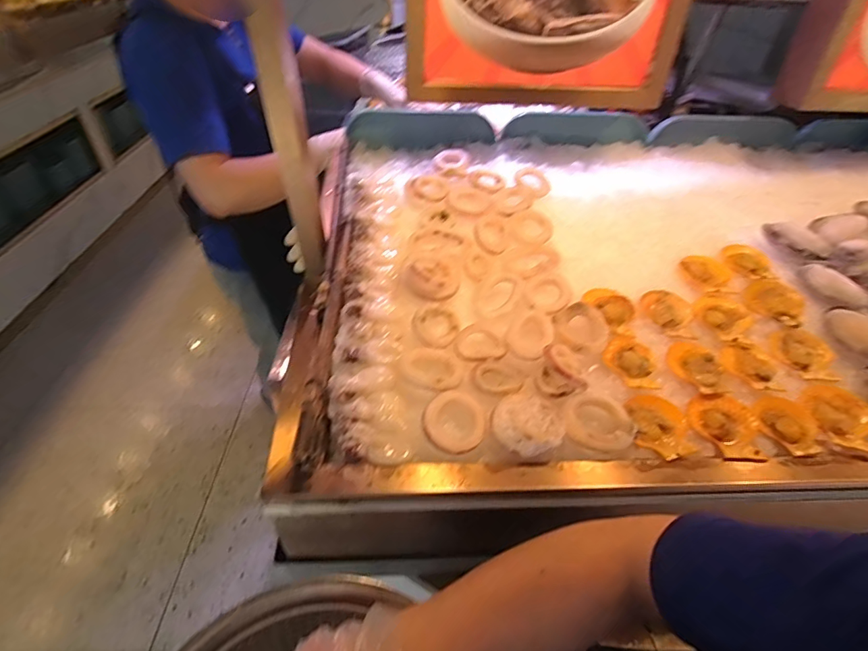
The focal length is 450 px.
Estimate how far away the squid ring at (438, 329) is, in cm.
50.9
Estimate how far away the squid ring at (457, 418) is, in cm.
43.7
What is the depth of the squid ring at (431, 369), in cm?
46.9
